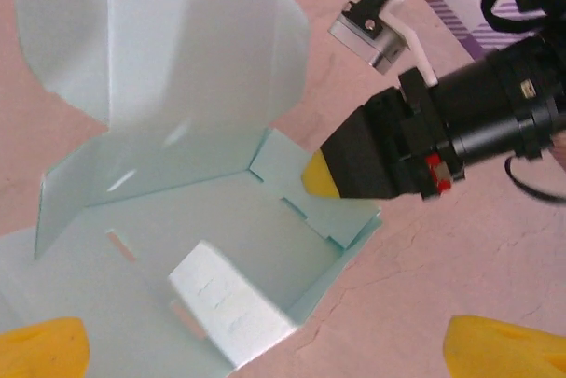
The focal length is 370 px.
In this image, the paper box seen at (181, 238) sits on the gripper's left.
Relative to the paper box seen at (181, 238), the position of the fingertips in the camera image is lower.
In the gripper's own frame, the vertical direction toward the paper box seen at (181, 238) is down.
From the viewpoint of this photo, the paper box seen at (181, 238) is 0.196 metres away.
